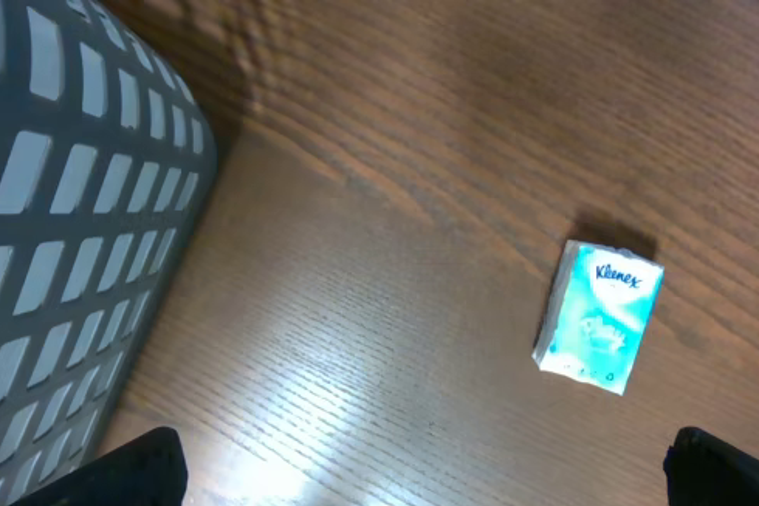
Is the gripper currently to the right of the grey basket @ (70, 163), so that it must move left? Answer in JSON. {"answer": true}
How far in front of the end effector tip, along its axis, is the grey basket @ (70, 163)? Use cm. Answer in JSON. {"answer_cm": 8.5}
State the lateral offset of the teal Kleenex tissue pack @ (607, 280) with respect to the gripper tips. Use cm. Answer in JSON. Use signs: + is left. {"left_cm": -10.1}
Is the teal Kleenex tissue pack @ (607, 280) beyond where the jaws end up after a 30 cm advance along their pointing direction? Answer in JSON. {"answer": false}
